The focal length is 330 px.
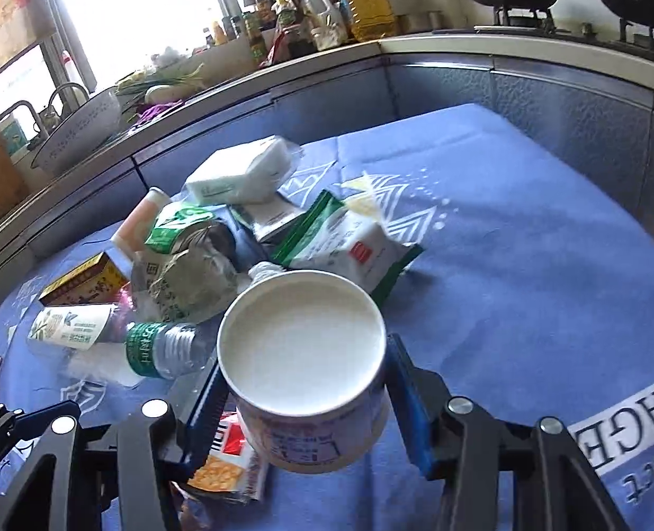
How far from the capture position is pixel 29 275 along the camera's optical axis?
53.7cm

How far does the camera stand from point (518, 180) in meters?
0.256

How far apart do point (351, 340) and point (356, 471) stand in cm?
9.5

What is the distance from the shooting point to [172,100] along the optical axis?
933 millimetres

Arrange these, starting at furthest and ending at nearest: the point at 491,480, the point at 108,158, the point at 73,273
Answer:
the point at 108,158 → the point at 73,273 → the point at 491,480

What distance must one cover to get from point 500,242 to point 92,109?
2.993 ft

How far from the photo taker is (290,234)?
24.0 cm

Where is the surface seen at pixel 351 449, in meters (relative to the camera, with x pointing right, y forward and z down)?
(0.009, 0.099, 0.063)

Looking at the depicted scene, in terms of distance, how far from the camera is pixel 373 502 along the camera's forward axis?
0.129m

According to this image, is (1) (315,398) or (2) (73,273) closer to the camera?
(1) (315,398)

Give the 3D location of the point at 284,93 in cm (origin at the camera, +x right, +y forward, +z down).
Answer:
(-10.6, 75.7, -44.6)

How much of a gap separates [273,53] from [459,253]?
1.118 m

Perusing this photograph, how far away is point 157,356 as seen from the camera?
0.184 meters

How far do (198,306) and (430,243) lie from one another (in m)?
0.184

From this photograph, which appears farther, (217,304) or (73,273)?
(73,273)

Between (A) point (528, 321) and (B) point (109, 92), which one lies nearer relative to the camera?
(A) point (528, 321)

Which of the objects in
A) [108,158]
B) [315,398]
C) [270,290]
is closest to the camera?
[315,398]

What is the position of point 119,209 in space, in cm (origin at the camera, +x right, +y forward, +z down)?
(-50.9, 67.7, -13.9)

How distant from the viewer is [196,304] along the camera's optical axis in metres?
0.234

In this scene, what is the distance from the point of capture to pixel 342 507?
0.130 meters

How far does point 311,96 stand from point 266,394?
0.862m

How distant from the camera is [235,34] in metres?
1.041

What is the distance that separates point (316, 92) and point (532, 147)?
65.3 centimetres
